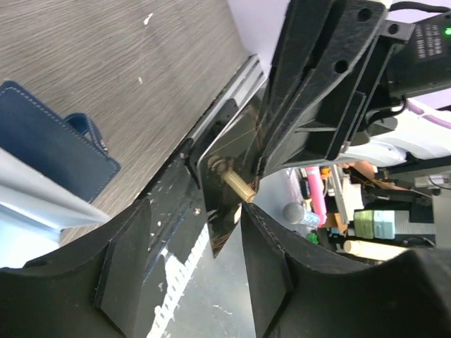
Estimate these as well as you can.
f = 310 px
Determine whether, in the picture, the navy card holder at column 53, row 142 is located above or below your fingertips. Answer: above
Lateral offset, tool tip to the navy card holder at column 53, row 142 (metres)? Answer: 0.098 m to the left
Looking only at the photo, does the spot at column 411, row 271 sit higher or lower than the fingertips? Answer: lower
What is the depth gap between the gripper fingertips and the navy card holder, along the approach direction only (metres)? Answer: 0.068 m
